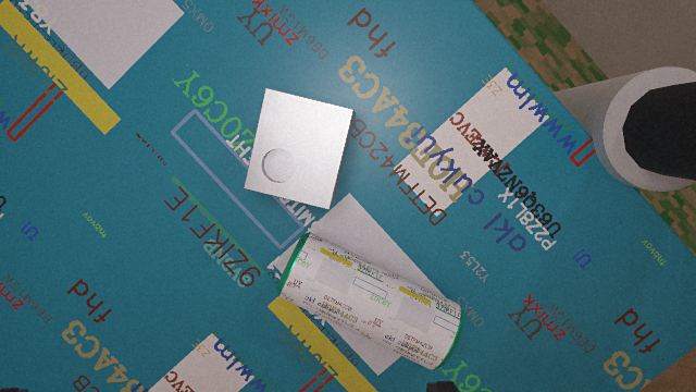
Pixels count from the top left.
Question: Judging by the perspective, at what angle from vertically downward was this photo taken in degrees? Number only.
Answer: 7

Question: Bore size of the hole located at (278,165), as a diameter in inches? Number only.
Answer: 0.9

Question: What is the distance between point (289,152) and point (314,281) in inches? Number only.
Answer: 3.6

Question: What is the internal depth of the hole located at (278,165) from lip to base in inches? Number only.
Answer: 0.3

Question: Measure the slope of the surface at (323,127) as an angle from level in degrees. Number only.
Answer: 0

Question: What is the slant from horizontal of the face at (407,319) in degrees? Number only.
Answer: 15

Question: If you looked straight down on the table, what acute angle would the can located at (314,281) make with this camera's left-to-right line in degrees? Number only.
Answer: 26

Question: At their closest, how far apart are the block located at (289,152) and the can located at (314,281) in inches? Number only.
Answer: 1.0

